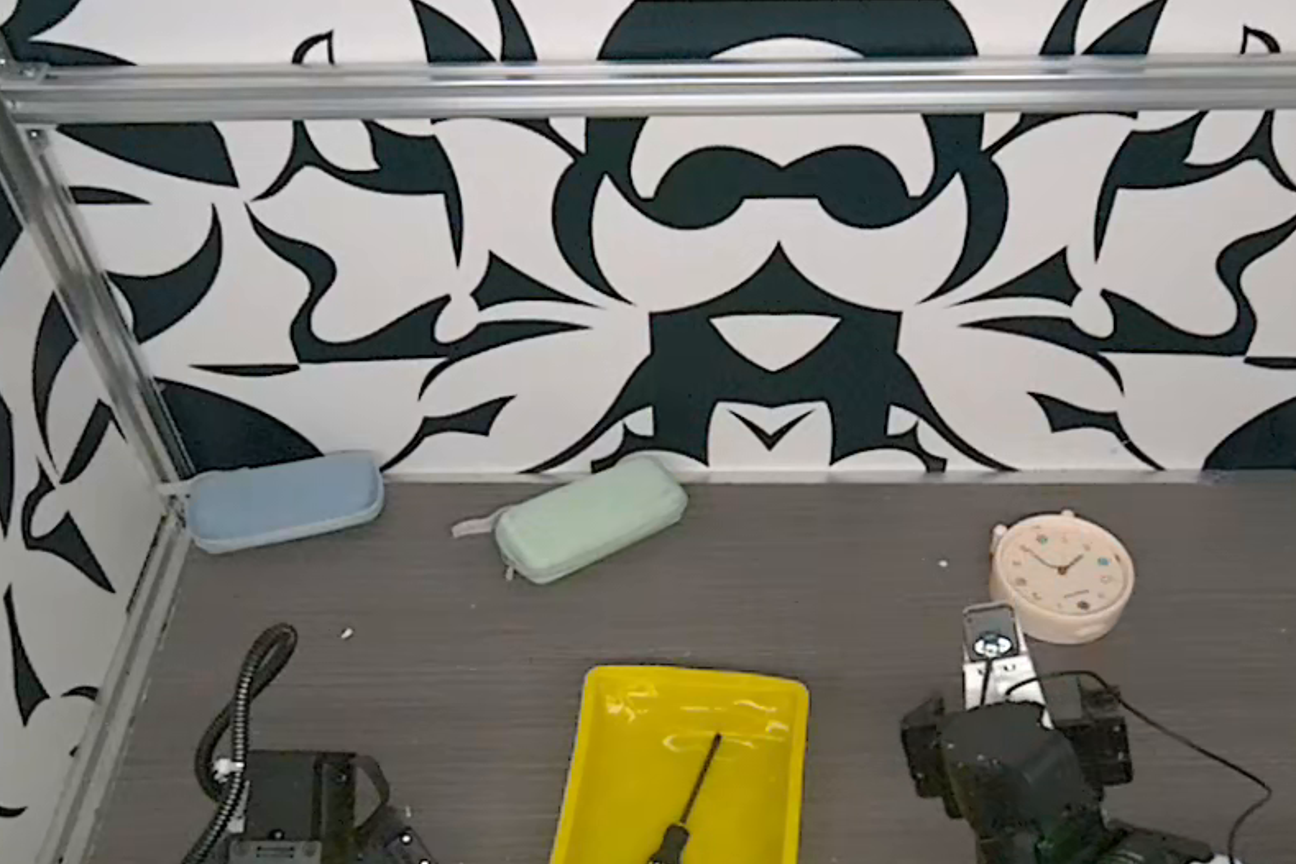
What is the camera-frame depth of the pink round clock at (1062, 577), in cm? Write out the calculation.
Opposite edges: (986, 577), (1139, 577)
Physical span ~ 14.0 cm
Span in pixels = 1139 - 986 = 153 px
Focal length ~ 1240 px
Distance from the camera = focal length * physical span / span in pixels = 1240 * 14.0 / 153 = 113.5 cm
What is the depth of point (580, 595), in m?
1.158
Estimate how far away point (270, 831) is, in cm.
68.0
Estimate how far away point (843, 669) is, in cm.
110.1
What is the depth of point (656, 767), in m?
1.024
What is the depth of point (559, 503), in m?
1.176
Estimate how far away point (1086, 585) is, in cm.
112.2
